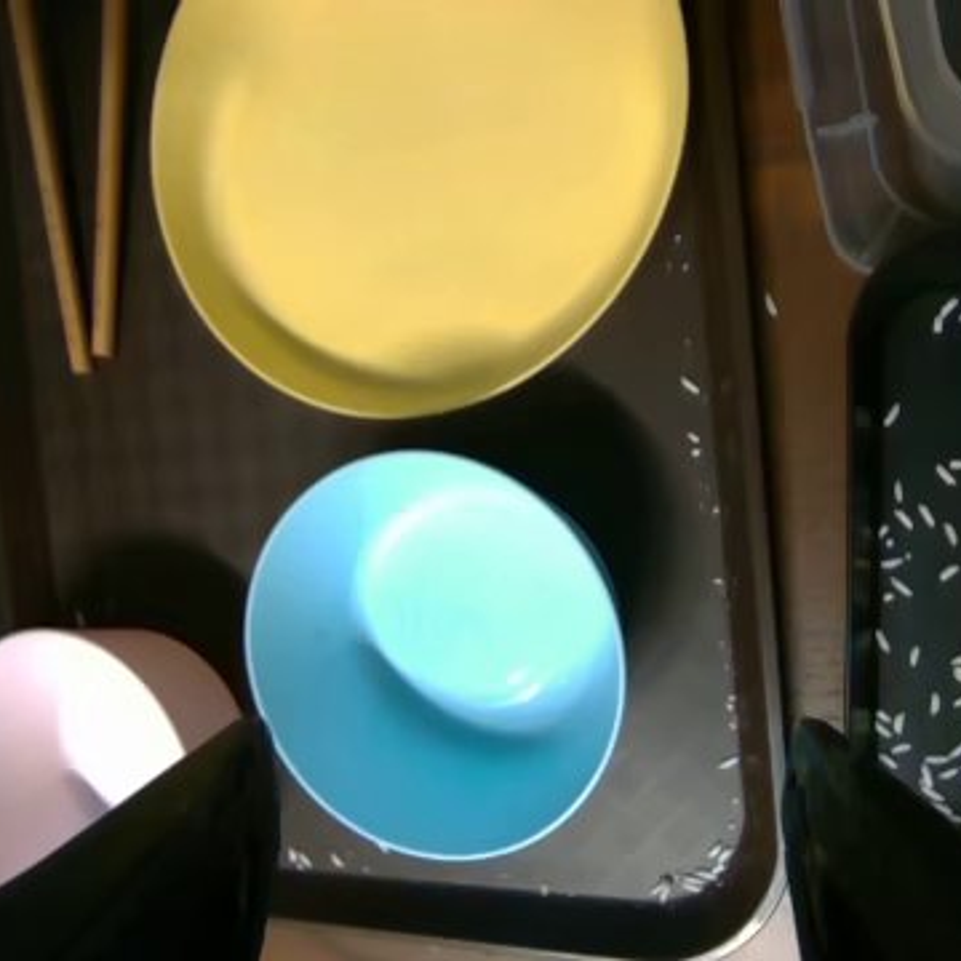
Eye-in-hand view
1. how far is the hand from the light blue bowl at 431,623 at the finger tips
approximately 203 mm
2. you're the gripper. is the yellow plate at 412,148 less than 320 mm from your fingertips? Yes or no?
yes
